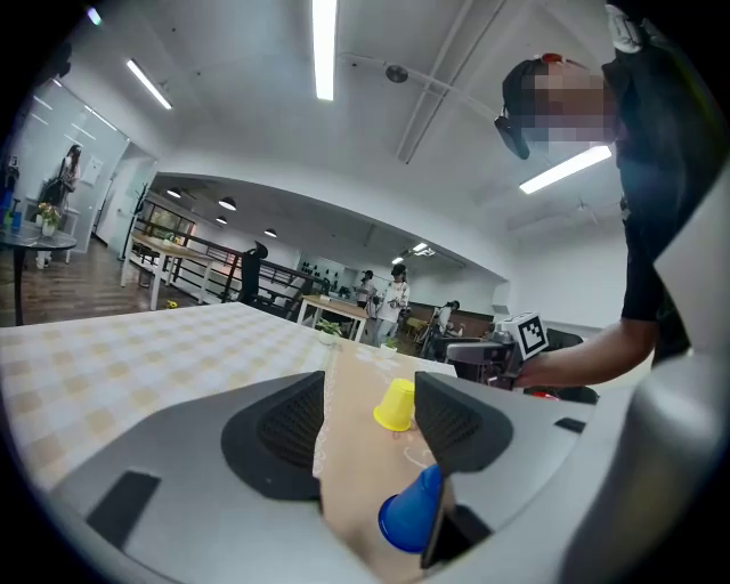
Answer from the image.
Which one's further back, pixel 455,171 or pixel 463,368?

Between pixel 455,171 and pixel 463,368, the greater distance from the camera belongs to pixel 455,171.

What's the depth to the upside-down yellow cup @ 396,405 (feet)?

The depth of the upside-down yellow cup @ 396,405 is 0.9 feet.

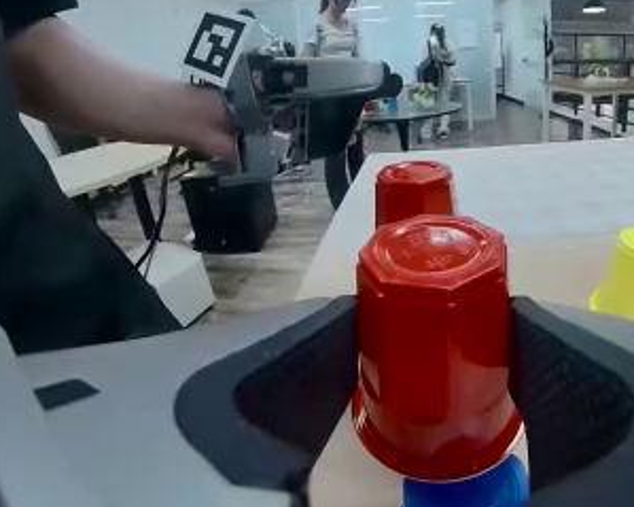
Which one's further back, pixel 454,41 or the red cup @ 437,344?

Between pixel 454,41 and the red cup @ 437,344, the greater distance from the camera belongs to pixel 454,41.

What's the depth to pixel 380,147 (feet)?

The depth of pixel 380,147 is 12.4 feet.

